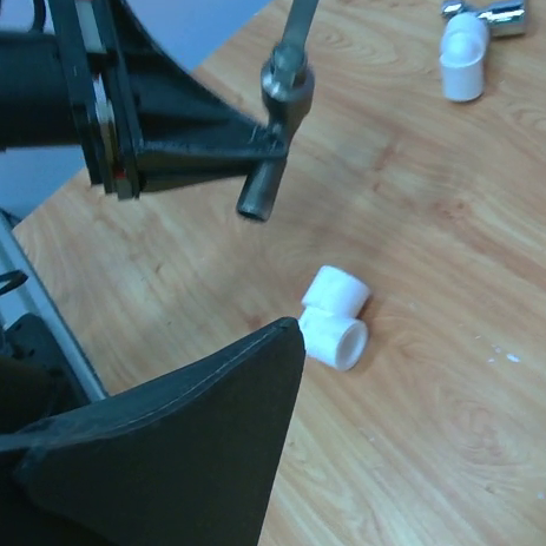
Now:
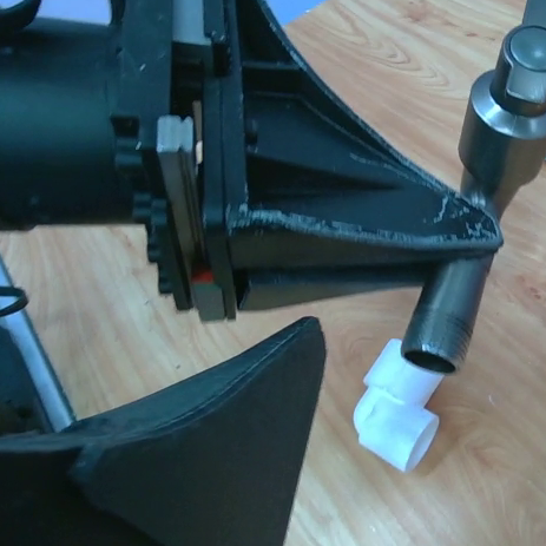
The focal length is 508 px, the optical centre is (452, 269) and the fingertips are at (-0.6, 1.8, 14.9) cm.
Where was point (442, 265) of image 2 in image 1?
[256, 166]
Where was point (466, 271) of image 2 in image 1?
[268, 167]
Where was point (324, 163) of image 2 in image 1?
[182, 111]
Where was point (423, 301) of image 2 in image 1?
[247, 185]
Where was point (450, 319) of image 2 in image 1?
[260, 193]
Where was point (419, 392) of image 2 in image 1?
[345, 304]
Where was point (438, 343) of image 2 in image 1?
[252, 204]
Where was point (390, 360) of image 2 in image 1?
[320, 282]
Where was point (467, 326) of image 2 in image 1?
[270, 197]
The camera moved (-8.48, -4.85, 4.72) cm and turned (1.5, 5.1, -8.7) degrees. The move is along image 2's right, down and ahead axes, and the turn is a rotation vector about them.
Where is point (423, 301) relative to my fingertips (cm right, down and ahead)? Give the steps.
Match in image 1: (247, 185)
Lens distortion: small
Without the rotation = (247, 185) rotated by (-1.5, -5.1, 8.7) degrees = (209, 161)
Parallax in x = 209 - 423 = -214 px
Pixels from centre = 209 - 452 = -243 px
Depth = (focal length * move right - pixels from centre * move ahead) / parallax = (508 * (-8.48) - (-243) * 4.72) / (-214) = (-4307.84 - (-1146.96)) / (-214) = -3160.88 / (-214) = 14.8 cm
Right of the camera = (x - centre x) * depth / focal length = (423 - 452) * 14.8 / 508 = -0.8 cm
Down from the camera = (y - centre y) * depth / focal length = (301 - 269) * 14.8 / 508 = 0.9 cm
Offset = (right, down, depth) - fingertips = (-0.8, 0.9, 14.8) - (-0.6, 1.8, 14.9) = (-0.2, -0.9, -0.1) cm
Between the fingers? maybe
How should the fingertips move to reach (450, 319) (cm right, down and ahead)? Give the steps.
Match in image 1: (260, 193)
Lens distortion: small
Without the rotation = (260, 193) rotated by (-1.5, -5.1, 8.7) degrees = (221, 171)
Parallax in x = 221 - 450 = -229 px
Pixels from centre = 221 - 452 = -231 px
Depth = (focal length * move right - pixels from centre * move ahead) / parallax = (508 * (-8.48) - (-231) * 4.72) / (-229) = (-4307.84 - (-1090.32)) / (-229) = -3217.52 / (-229) = 14.1 cm
Right of the camera = (x - centre x) * depth / focal length = (450 - 452) * 14.1 / 508 = -0.1 cm
Down from the camera = (y - centre y) * depth / focal length = (319 - 269) * 14.1 / 508 = 1.4 cm
Offset = (right, down, depth) - fingertips = (-0.1, 1.4, 14.1) - (-0.6, 1.8, 14.9) = (0.5, -0.4, -0.8) cm
Between the fingers? yes
